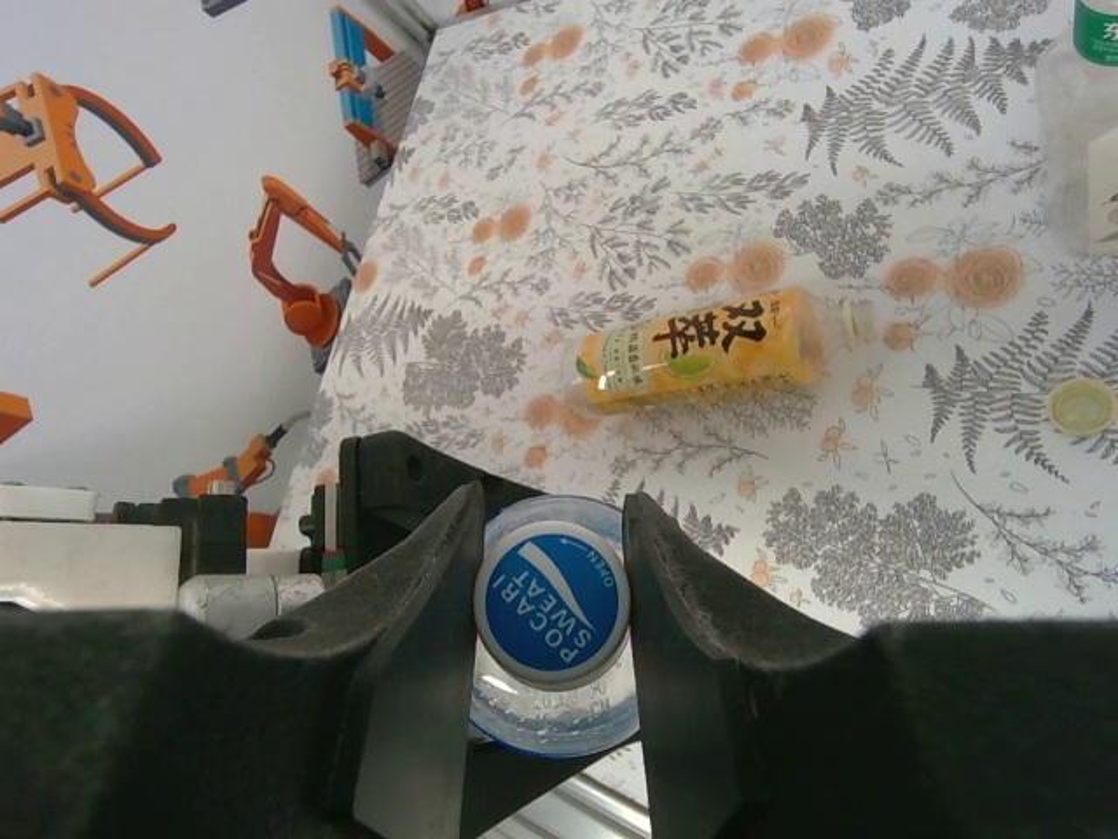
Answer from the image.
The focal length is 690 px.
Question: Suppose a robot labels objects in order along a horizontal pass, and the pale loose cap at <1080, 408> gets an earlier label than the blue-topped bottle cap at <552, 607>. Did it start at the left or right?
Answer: right

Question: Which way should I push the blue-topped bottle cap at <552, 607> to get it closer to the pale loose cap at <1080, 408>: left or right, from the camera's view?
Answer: right

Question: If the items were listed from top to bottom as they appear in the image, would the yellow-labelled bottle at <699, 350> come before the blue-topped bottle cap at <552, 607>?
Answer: yes

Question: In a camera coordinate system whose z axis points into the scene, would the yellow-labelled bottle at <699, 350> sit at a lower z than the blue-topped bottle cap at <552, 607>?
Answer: no

